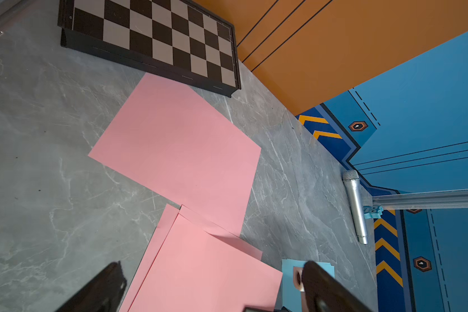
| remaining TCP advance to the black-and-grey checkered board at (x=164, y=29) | 33.6 cm |
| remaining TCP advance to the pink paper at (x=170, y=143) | 25.5 cm |
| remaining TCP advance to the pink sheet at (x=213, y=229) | 19.9 cm |
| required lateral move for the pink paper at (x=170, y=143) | left |
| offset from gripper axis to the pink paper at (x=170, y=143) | left: 7.8 cm / down: 3.1 cm |
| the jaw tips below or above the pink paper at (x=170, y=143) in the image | below |
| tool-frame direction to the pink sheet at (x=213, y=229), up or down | down |
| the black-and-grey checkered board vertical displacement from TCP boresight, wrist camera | up: 13.8 cm |
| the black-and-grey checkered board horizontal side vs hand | left |
